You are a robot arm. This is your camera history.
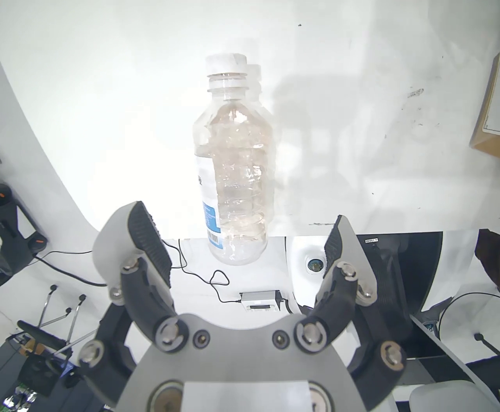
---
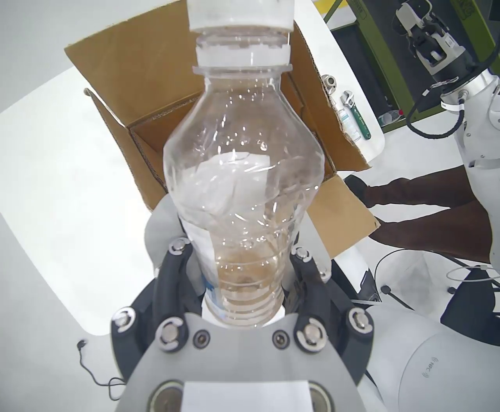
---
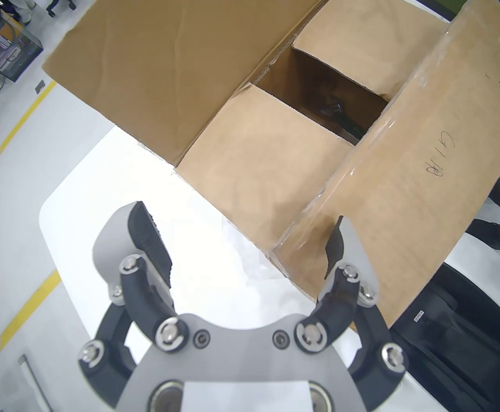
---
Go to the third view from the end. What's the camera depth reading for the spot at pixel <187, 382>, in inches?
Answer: Approximately 1.9 inches.
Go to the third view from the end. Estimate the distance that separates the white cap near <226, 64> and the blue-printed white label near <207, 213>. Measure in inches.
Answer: Roughly 4.8 inches.
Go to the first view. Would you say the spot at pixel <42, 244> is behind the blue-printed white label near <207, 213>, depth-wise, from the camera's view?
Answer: Yep
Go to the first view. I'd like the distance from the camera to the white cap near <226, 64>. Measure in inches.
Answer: It's roughly 5.6 inches from the lens.
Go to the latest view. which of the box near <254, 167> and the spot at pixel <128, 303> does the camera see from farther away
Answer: The box near <254, 167>, I'd say.
